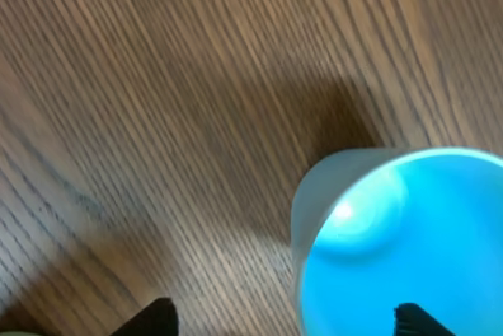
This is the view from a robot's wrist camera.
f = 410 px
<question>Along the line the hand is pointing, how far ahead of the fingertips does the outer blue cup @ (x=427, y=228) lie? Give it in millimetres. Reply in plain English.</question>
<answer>Along the tool axis, the outer blue cup @ (x=427, y=228) sits beyond the tool tip by 76mm.</answer>
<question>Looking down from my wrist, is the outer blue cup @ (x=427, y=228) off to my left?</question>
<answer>No.</answer>
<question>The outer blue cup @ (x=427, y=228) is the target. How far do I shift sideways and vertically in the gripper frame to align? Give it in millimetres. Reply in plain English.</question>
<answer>Aligning the claw with the outer blue cup @ (x=427, y=228) in the end effector's frame takes 60mm to the right and 27mm down.</answer>
